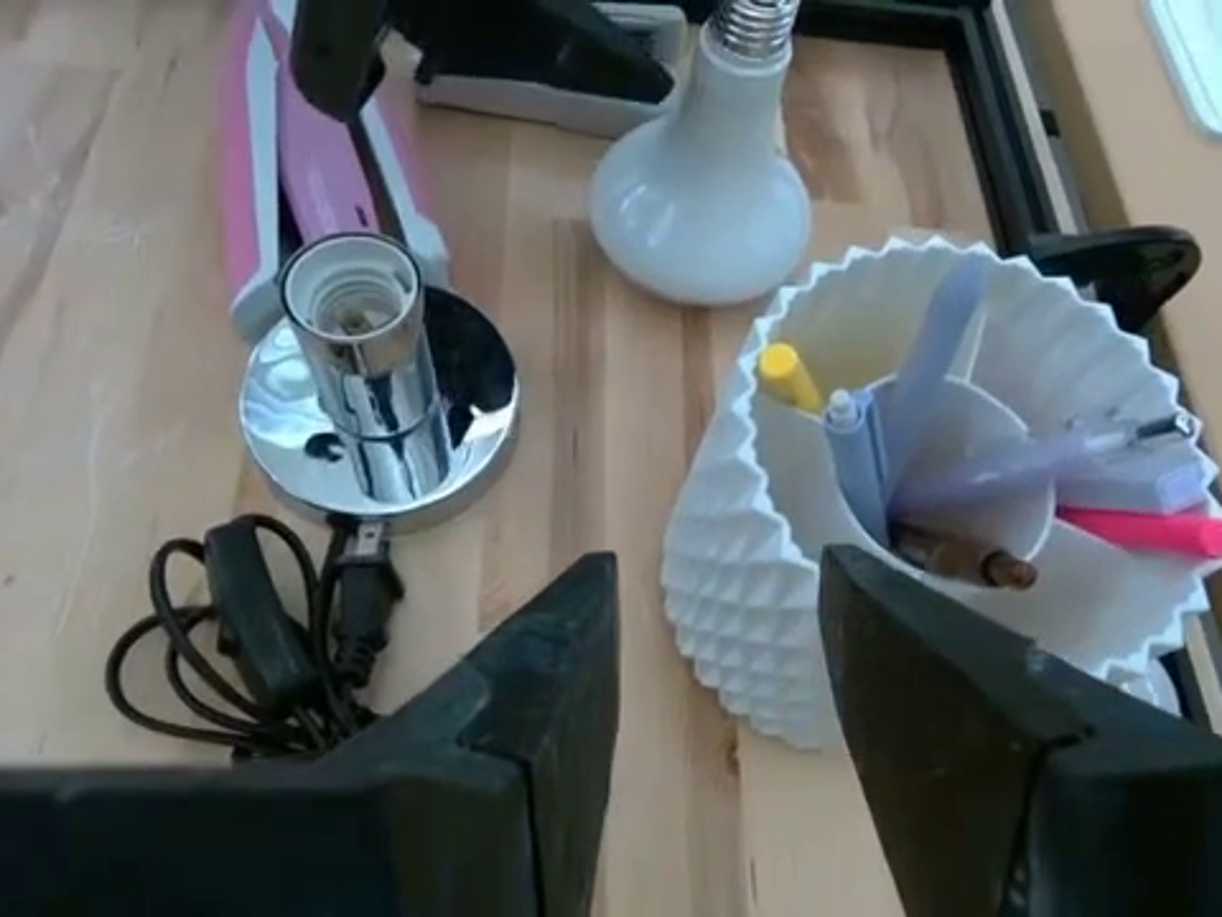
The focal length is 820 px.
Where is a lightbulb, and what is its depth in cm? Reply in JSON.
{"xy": [698, 194], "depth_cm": 31.0}
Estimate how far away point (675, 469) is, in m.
0.313
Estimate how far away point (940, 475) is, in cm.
22.3
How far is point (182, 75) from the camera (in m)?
0.361
